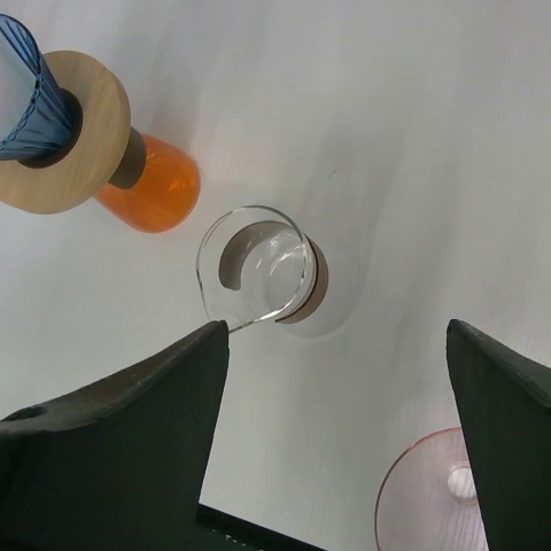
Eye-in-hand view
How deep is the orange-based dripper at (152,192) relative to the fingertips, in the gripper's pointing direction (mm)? 221 mm in the pointing direction.
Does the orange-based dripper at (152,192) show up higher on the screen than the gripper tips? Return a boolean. True.
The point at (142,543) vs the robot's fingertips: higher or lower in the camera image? In the camera image, the point at (142,543) appears lower than the robot's fingertips.
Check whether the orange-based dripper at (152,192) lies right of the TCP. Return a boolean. false
